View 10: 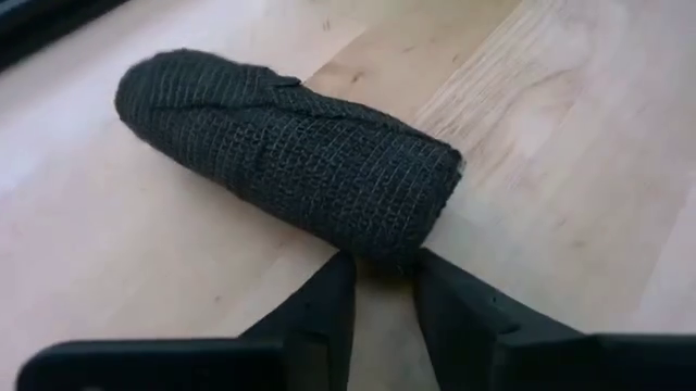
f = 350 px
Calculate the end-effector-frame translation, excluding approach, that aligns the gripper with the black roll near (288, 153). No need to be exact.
Left: 3 cm, up: 3 cm.

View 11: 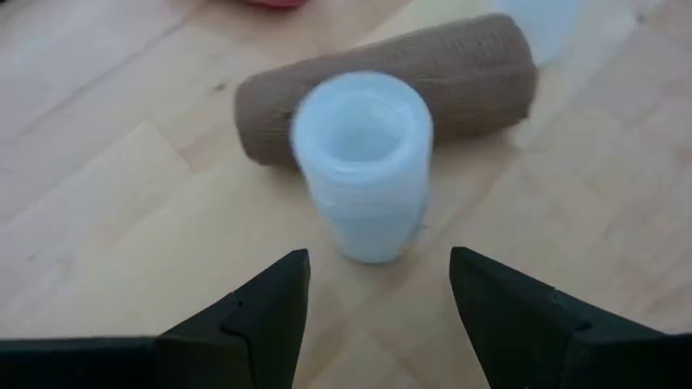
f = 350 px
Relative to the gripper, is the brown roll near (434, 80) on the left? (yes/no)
No.

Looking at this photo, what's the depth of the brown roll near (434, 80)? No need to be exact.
Roughly 12 cm.

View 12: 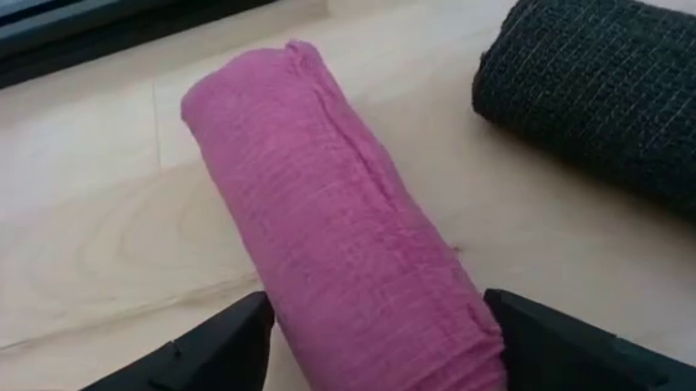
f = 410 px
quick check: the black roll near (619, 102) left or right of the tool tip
Right.

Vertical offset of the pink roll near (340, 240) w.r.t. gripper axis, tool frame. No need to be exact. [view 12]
Up: 2 cm.

